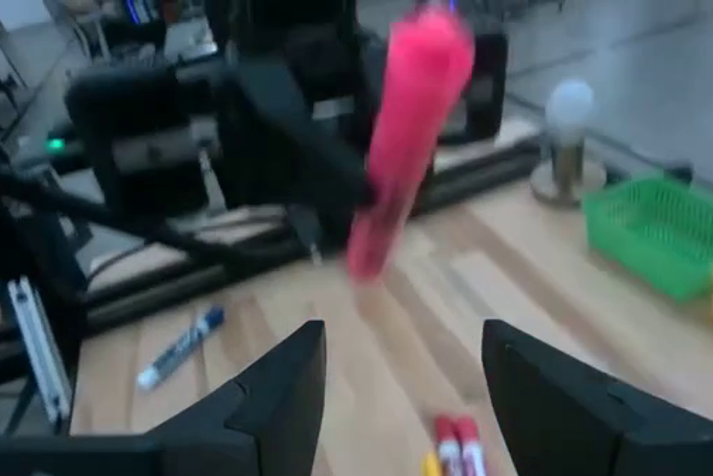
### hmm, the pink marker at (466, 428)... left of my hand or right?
The pink marker at (466, 428)? right.

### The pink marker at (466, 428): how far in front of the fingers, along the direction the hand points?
8.4 inches more.

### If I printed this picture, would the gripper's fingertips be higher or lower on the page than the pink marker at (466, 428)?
In the picture, the gripper's fingertips appear higher than the pink marker at (466, 428).

